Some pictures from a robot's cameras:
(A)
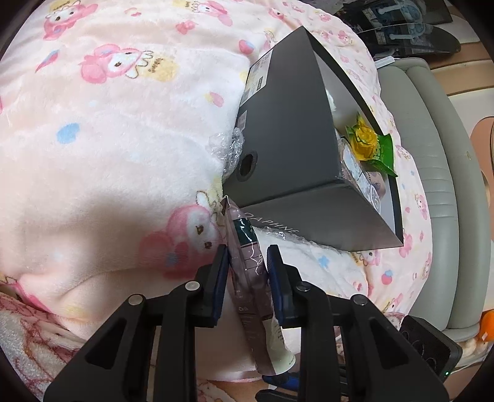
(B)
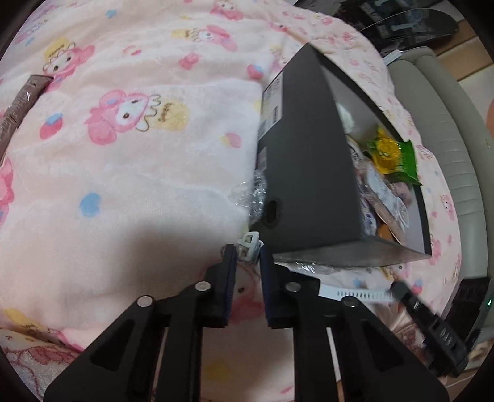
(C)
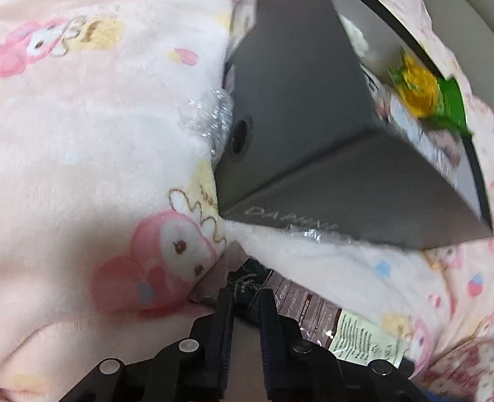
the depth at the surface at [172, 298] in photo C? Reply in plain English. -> Around 0.107 m.
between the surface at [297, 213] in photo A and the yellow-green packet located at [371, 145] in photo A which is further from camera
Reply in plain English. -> The yellow-green packet located at [371, 145] in photo A is farther.
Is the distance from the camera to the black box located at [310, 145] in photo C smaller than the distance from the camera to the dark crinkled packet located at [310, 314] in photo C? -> yes
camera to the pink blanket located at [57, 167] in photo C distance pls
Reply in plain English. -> The camera is 0.086 m from the pink blanket located at [57, 167] in photo C.
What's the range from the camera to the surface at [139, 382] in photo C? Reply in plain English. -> Around 0.059 m.
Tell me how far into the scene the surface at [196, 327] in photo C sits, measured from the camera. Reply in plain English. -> 0.087 m.
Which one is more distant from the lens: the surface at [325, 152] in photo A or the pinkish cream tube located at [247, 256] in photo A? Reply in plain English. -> The pinkish cream tube located at [247, 256] in photo A, it's more distant.
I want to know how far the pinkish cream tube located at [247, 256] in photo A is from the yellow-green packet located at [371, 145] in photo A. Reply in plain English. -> Straight line: 0.296 m.
